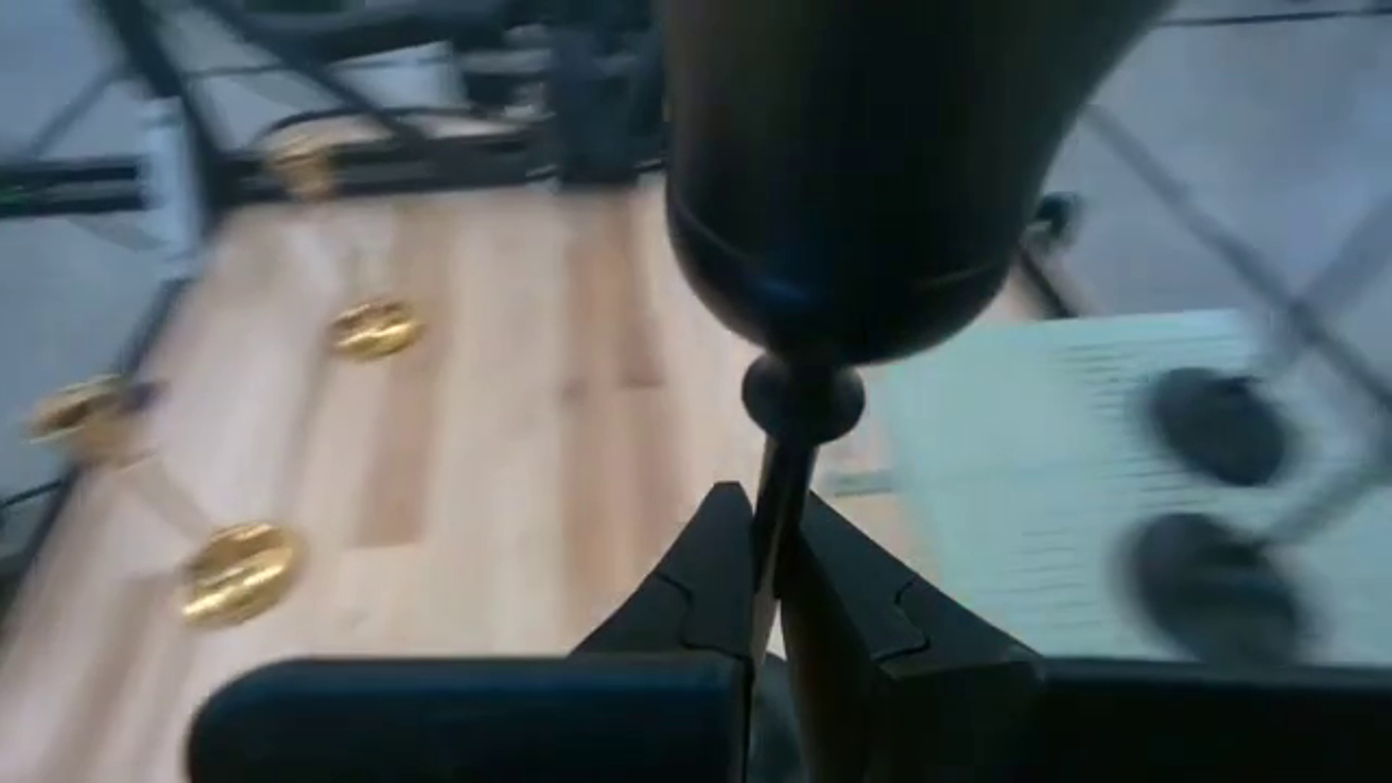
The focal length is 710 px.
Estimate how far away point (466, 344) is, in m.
0.551
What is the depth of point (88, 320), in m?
0.566
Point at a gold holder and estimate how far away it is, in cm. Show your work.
Location: (240, 573)
Opposite edges: (57, 395), (271, 608)
Size in pixels = √((271 - 57)² + (608 - 395)²) = 302 px
Actual size ≈ 16.1 cm
Distance from the camera = focal length × actual size / size in pixels = 710 × 16.1 / 302 = 37.9 cm
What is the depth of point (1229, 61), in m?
2.668
